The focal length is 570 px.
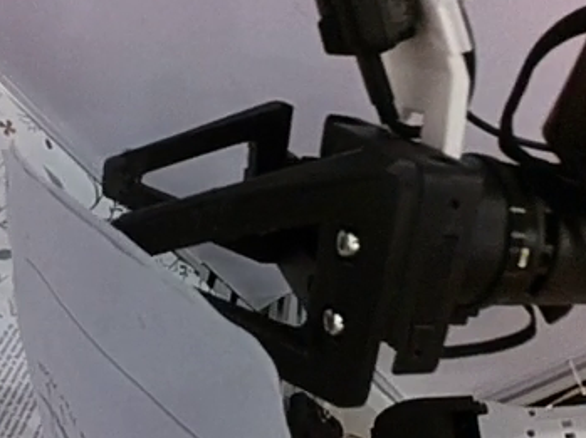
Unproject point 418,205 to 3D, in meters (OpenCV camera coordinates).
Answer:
(0.030, -0.003, 0.134)

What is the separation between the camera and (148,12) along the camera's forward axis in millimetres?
400

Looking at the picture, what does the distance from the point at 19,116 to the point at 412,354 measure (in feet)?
1.114

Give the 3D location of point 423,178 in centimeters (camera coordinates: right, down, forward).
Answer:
(3.1, -1.0, 13.3)

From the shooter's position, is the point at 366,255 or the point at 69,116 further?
the point at 69,116

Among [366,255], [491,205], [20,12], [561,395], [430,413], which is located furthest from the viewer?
[561,395]

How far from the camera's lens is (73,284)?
5.03 inches

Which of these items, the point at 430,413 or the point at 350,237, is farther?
the point at 430,413

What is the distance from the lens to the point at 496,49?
16.07 inches

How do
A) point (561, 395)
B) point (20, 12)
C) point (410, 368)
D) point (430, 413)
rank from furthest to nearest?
1. point (561, 395)
2. point (20, 12)
3. point (430, 413)
4. point (410, 368)

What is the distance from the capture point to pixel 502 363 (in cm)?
62.2

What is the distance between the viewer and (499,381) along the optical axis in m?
0.642

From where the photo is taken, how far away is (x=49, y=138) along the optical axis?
39.6cm

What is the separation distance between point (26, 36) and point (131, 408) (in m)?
0.386

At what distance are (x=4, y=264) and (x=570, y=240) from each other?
11.67 inches

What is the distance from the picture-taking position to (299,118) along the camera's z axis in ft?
1.456

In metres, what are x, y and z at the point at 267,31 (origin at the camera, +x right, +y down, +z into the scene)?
(-0.018, -0.140, 0.409)

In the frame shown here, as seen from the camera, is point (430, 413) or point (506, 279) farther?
point (430, 413)

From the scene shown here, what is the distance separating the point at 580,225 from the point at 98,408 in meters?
0.173

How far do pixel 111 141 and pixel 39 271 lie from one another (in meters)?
0.328

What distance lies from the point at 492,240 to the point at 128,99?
1.106ft

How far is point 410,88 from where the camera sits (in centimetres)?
17.9

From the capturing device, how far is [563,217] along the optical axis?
192 millimetres
